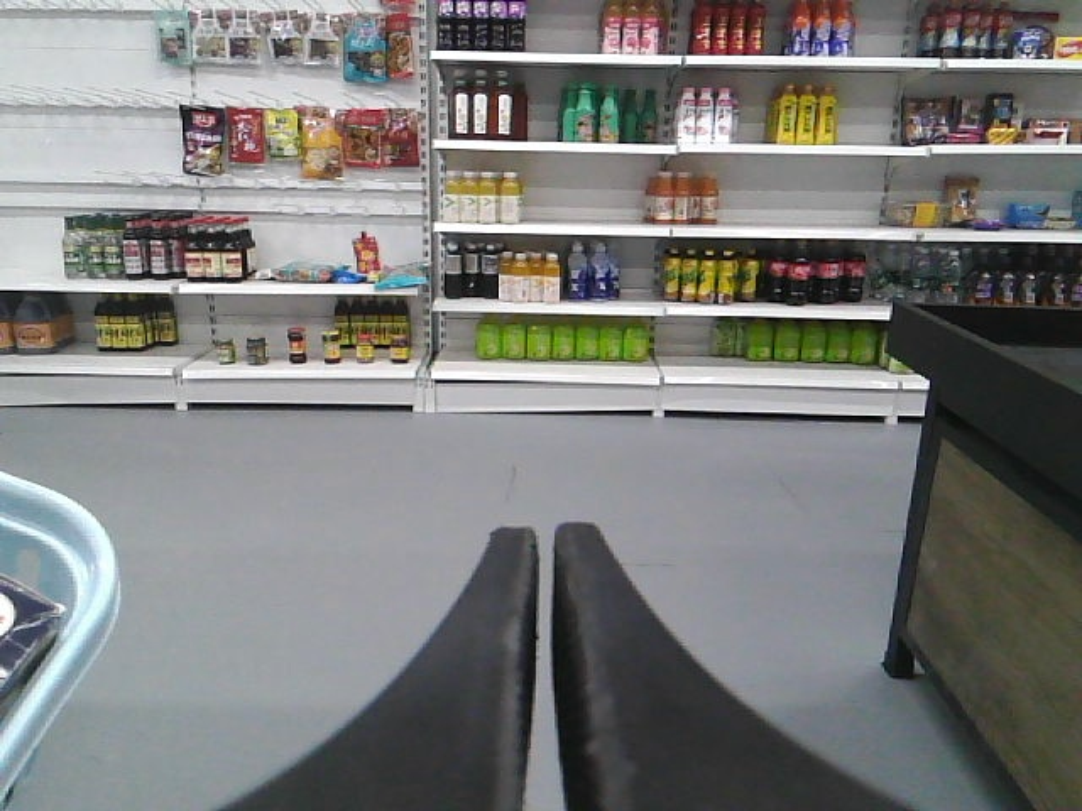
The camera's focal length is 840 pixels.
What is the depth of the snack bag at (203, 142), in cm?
321.0
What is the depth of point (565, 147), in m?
3.02
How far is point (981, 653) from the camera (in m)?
1.36
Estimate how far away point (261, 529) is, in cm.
229.2
